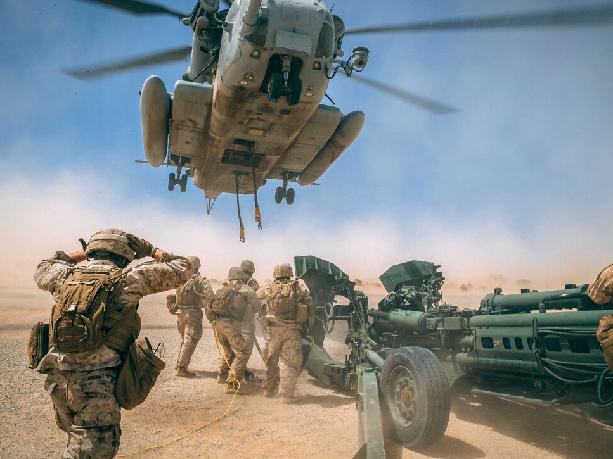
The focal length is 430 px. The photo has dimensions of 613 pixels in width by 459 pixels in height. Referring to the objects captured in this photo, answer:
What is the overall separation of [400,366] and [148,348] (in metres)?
2.76

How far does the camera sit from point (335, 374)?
6.69 m

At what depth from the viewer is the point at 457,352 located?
524cm

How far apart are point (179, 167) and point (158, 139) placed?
1.22 meters

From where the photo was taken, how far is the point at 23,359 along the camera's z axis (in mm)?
8312

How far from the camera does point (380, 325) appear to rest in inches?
262

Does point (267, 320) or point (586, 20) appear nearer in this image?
point (586, 20)

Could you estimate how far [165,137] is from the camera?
854 centimetres

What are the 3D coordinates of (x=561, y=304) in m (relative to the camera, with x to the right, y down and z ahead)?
(2.62, 0.77, 4.37)

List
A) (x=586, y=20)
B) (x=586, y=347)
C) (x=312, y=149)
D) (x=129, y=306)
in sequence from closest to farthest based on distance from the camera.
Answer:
(x=129, y=306), (x=586, y=347), (x=586, y=20), (x=312, y=149)

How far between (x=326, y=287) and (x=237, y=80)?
3867 mm

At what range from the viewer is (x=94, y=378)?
288cm

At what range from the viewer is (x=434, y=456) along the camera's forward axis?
4116mm

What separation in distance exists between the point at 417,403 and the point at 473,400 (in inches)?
81.6

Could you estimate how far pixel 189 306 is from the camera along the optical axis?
8.39 m

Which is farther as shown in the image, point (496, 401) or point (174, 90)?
point (174, 90)

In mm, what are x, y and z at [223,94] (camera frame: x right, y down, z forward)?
(-1328, -2161, 6898)

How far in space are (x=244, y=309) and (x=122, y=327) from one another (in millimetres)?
4537

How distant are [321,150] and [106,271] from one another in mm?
6761

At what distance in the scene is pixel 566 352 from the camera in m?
3.94

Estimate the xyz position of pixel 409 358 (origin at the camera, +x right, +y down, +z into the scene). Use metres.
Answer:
(1.08, 1.35, 4.50)

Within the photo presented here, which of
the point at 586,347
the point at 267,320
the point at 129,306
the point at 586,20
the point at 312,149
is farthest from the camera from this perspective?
the point at 312,149

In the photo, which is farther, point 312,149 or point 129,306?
point 312,149
